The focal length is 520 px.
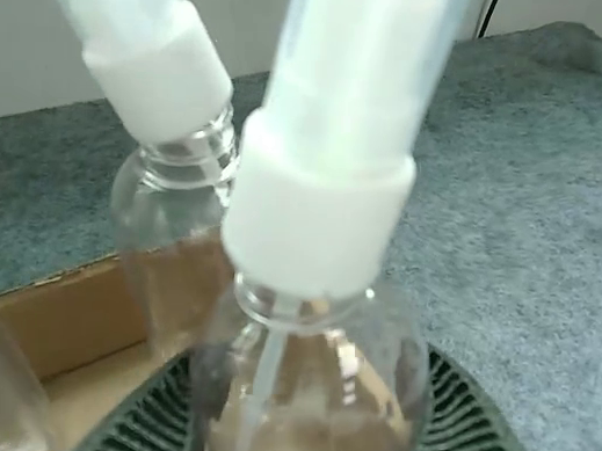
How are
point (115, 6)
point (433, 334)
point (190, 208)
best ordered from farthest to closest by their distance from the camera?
point (433, 334) → point (190, 208) → point (115, 6)

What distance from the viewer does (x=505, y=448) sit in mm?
84

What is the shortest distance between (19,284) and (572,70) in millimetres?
370

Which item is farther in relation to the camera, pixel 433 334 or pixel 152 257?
pixel 433 334

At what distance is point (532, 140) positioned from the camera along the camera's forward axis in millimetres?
305

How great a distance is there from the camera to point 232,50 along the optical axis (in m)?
0.347

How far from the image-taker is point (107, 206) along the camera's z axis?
10.21 inches

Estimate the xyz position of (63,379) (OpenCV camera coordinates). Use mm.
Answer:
(-82, 53, 180)

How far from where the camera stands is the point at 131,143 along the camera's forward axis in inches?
11.96

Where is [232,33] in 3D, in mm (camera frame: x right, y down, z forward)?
(-44, -122, 340)

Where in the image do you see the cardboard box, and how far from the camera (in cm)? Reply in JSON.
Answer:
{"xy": [70, 317], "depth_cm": 17.0}

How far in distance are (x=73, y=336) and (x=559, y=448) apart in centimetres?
16.3

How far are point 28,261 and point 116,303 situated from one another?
0.259 feet

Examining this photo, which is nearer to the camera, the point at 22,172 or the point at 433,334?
the point at 433,334

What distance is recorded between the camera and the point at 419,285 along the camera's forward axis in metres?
0.220

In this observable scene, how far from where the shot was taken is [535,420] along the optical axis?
0.572ft

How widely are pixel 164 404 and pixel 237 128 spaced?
0.781 ft

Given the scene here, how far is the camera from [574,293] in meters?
0.217
